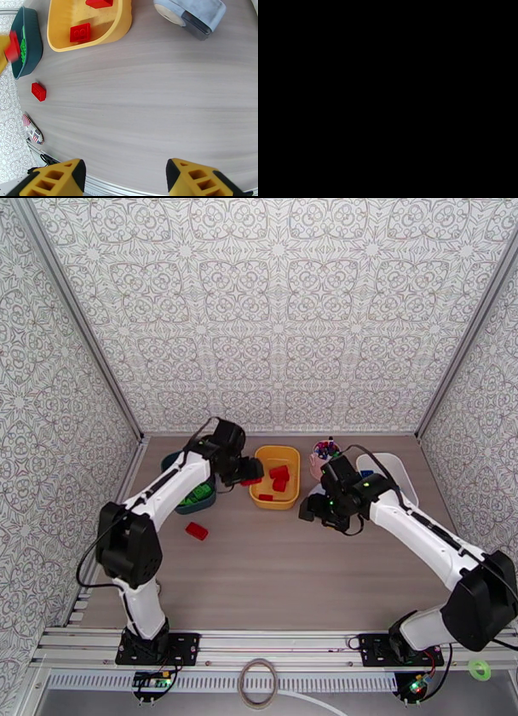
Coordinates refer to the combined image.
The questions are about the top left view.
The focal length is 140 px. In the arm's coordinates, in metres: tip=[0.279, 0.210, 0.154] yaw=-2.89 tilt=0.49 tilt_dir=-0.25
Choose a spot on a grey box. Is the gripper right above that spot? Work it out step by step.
Grey box: at (193, 14)
Spot straight below the gripper: (166, 110)
Error right in the image ~ 0.041 m
Error up in the image ~ 0.133 m
Image right, in the arm's axes = (cos(yaw), sin(yaw)) = (cos(-2.89), sin(-2.89)) = (-0.969, -0.249)
Image up, in the arm's axes = (-sin(yaw), cos(yaw)) = (0.249, -0.969)
Move = error right * image right + error up * image up = 0.041 * (-0.969, -0.249) + 0.133 * (0.249, -0.969) = (-0.007, -0.139) m
New position = tip + move = (0.279, 0.210) + (-0.007, -0.139) = (0.272, 0.071) m
Distance to move = sqrt((-0.007)**2 + (-0.139)**2) = 0.139 m
Lined up (within 0.02 m)? 0.139 >= 0.02, so no
